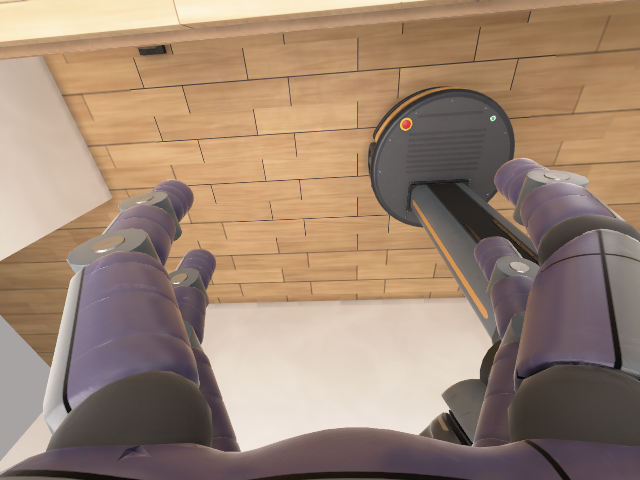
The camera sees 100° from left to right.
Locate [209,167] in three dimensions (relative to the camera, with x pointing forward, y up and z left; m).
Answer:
(1.459, 0.391, 0.596)

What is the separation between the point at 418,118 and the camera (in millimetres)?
1059

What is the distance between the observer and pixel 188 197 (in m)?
0.14

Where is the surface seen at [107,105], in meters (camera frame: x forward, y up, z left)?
(1.318, 0.656, 1.036)

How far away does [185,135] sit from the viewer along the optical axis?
1.38 m

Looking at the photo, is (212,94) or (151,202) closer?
(151,202)

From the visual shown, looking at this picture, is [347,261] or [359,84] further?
[347,261]

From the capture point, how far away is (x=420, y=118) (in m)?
1.06

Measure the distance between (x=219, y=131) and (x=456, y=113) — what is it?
1.08m

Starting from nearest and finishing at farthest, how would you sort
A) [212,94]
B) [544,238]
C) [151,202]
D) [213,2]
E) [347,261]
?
[544,238] < [151,202] < [213,2] < [212,94] < [347,261]

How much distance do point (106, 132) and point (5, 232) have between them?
0.63 metres

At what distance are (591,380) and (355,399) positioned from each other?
151.1 centimetres

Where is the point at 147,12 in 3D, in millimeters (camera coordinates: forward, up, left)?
(534, 449, 341)

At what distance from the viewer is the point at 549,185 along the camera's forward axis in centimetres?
10.0

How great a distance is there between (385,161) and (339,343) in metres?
1.07

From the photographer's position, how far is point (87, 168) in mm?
1420

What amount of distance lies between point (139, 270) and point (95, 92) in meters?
1.74

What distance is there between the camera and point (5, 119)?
1.07m

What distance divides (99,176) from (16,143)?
386 mm

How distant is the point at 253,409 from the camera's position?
4.350ft

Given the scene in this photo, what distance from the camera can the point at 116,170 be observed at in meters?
1.49

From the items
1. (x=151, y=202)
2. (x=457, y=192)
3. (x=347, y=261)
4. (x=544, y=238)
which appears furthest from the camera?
(x=347, y=261)

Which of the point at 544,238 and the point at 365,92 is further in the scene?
the point at 365,92
